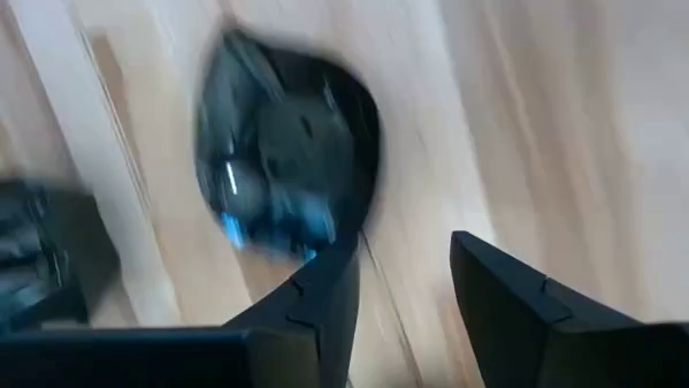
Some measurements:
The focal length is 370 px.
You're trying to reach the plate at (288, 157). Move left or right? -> left
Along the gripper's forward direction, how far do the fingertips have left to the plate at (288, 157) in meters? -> 0.051 m
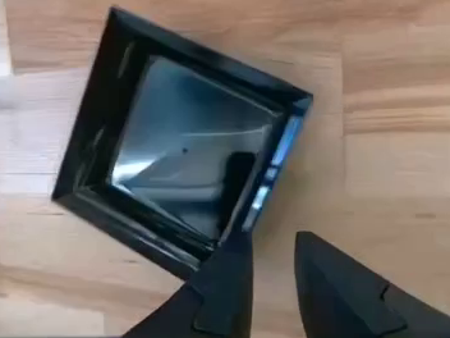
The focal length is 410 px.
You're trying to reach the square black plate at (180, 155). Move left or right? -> left
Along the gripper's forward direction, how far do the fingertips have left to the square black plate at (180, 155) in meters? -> 0.024 m
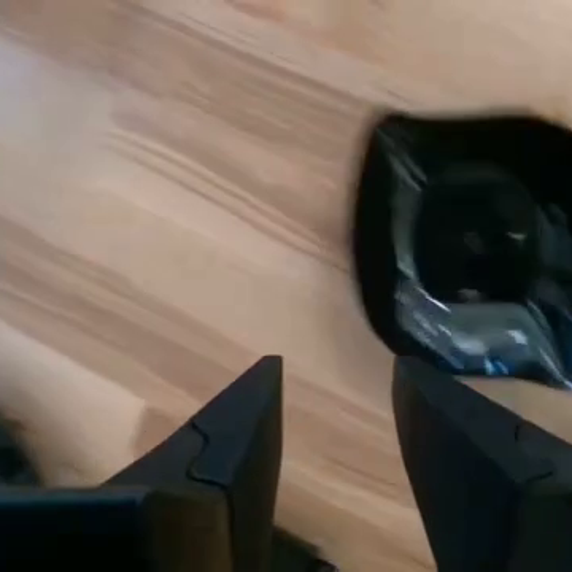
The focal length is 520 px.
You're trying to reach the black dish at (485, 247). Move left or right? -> right
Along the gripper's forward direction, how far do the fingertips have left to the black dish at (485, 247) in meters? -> 0.073 m
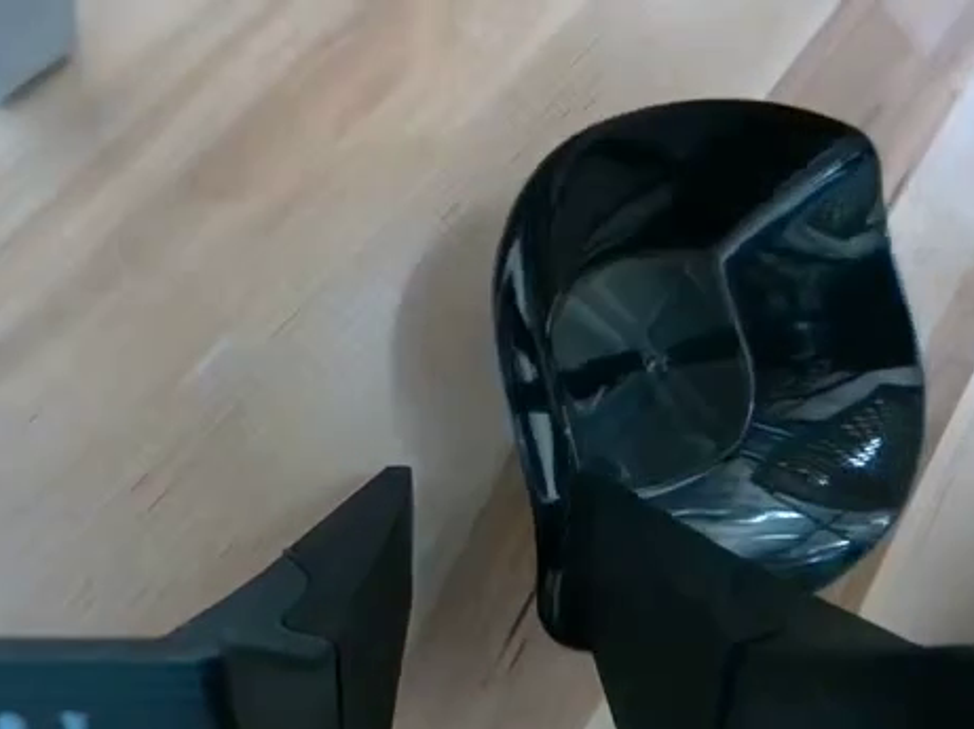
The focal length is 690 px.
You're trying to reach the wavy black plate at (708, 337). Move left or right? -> right
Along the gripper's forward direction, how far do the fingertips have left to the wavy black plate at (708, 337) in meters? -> 0.025 m
